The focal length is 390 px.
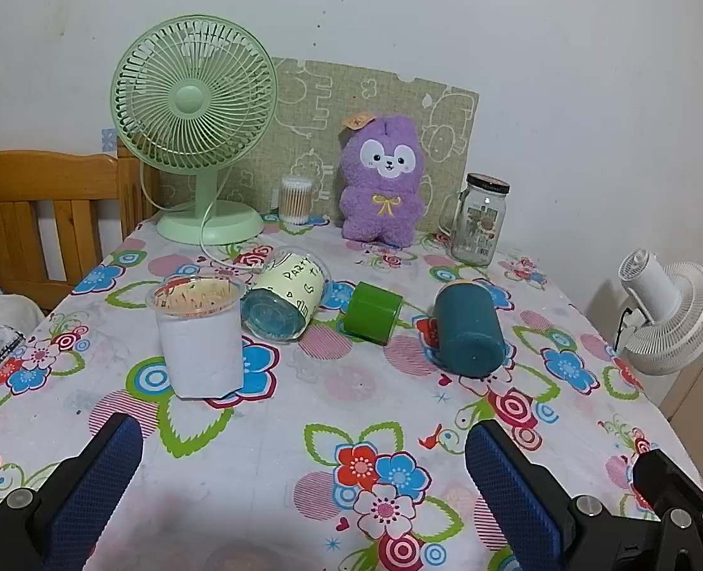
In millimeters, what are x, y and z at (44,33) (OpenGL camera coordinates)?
(-567, 513, -455)

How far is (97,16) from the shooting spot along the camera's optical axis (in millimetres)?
471

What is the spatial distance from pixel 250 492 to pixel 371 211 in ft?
1.54

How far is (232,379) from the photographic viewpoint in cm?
28.4

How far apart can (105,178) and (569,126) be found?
911mm

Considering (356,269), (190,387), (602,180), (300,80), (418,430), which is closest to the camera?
(190,387)

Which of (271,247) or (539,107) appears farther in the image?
(539,107)

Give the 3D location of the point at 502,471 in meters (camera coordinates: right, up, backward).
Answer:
(0.041, -0.047, -0.087)

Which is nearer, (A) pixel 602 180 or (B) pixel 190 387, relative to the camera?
(B) pixel 190 387

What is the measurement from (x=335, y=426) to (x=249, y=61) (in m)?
0.42

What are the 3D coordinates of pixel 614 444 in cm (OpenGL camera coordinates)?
(26.3, -14.7, -29.4)

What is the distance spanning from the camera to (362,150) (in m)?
0.60

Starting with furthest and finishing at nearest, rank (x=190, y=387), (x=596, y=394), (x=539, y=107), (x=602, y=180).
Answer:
(x=602, y=180)
(x=539, y=107)
(x=596, y=394)
(x=190, y=387)

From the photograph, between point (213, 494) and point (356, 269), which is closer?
point (213, 494)

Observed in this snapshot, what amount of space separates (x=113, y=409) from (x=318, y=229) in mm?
470

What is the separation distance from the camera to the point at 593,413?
33.3cm

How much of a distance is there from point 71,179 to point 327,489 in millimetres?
706

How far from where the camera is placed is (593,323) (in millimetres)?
890

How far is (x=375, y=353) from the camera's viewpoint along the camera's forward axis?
37.1 cm

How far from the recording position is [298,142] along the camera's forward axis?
649 millimetres

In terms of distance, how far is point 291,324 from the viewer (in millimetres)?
347

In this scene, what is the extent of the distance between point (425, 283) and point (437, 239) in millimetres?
201

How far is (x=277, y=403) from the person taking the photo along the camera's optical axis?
11.49 inches
